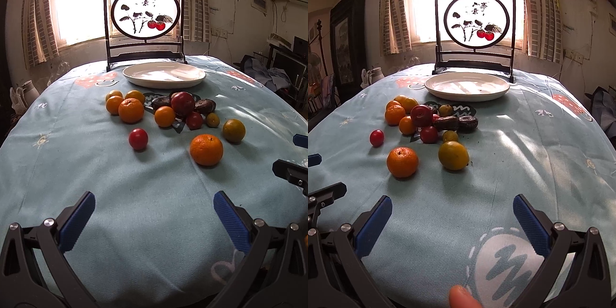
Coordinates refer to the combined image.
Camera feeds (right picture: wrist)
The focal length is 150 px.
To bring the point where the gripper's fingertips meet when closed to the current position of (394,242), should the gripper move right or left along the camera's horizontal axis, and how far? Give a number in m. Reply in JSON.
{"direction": "left", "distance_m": 0.060}

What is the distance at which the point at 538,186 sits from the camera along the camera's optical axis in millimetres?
173

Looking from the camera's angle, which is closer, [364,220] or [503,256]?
[364,220]

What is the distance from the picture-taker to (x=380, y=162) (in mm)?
208

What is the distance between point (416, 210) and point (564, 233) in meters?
0.146

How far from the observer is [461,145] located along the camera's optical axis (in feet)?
0.620

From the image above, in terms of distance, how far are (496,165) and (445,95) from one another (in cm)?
21.6

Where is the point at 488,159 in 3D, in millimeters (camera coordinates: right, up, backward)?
(40, -8, -215)

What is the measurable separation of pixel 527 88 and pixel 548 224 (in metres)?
0.503

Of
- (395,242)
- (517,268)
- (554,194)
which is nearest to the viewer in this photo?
(517,268)

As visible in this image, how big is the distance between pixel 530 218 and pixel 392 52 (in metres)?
1.404

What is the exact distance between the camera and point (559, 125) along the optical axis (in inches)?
11.05

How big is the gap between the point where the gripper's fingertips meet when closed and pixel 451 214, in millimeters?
35

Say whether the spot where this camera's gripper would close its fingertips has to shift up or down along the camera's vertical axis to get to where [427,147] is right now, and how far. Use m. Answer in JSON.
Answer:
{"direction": "up", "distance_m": 0.047}

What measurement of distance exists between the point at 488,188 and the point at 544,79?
71.1 centimetres

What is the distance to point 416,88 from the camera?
44.6 cm

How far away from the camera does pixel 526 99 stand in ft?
1.236

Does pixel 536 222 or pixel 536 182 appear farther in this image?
pixel 536 182

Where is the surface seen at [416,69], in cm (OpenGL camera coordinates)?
(-24.6, 47.5, -68.8)

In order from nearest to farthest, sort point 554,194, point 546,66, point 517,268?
point 517,268 < point 554,194 < point 546,66

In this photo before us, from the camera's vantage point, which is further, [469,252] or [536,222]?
[469,252]

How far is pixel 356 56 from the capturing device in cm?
99.6

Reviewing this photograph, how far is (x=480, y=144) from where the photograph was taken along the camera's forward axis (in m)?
0.241

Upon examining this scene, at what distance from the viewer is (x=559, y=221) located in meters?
0.135

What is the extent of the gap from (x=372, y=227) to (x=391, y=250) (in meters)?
0.063

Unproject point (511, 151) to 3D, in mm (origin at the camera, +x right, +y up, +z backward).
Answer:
(79, 4, -224)

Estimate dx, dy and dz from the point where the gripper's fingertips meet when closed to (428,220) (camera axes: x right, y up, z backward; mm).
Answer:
(-28, -35, -13)
